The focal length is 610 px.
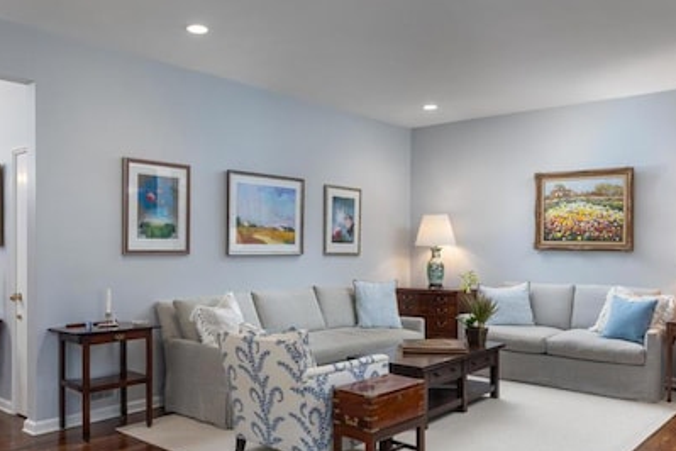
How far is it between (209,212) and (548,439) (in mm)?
3293

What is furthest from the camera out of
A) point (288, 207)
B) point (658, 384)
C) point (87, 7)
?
point (288, 207)

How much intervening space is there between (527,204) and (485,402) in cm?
262

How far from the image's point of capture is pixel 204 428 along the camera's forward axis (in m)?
4.34

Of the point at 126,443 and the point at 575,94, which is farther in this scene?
the point at 575,94

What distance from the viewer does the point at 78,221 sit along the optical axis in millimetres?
4488

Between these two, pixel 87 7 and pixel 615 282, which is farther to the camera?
pixel 615 282

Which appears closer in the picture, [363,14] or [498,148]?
[363,14]

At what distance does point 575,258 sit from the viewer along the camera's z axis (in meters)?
6.42

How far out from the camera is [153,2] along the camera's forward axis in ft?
12.3

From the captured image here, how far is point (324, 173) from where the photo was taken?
21.7 feet

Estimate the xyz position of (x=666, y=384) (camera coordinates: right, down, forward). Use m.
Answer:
(2.92, 1.41, 5.35)

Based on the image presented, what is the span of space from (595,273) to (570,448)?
2.81m

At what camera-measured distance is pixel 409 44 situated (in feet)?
14.9

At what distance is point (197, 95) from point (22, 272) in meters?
2.02

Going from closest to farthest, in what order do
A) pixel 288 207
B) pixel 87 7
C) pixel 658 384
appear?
pixel 87 7, pixel 658 384, pixel 288 207

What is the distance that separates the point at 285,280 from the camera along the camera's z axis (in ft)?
20.1

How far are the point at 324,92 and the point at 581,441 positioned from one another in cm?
382

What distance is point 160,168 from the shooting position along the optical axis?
5.00 m

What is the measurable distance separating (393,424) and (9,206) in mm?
3505

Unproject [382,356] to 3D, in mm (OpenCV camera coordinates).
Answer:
(270, 809, 3706)

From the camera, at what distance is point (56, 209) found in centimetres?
435

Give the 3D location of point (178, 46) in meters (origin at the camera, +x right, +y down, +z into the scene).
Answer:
(-1.19, -1.34, 4.60)
